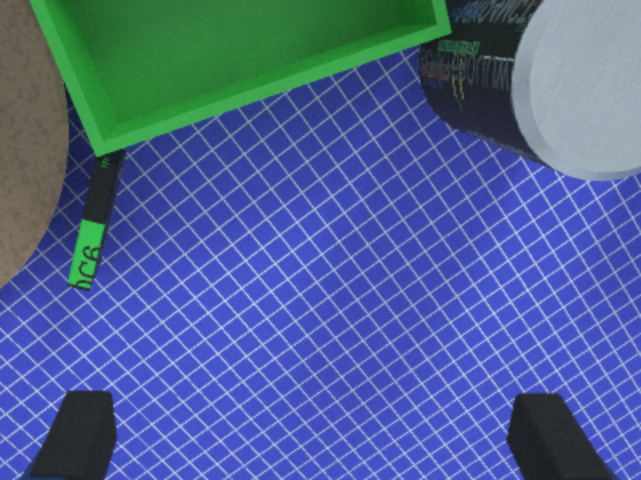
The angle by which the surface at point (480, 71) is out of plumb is 0 deg.
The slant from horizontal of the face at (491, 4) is 90 deg.
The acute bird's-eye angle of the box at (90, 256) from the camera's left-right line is 72 deg.
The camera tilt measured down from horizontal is 70 deg.
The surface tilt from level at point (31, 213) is 33 deg.
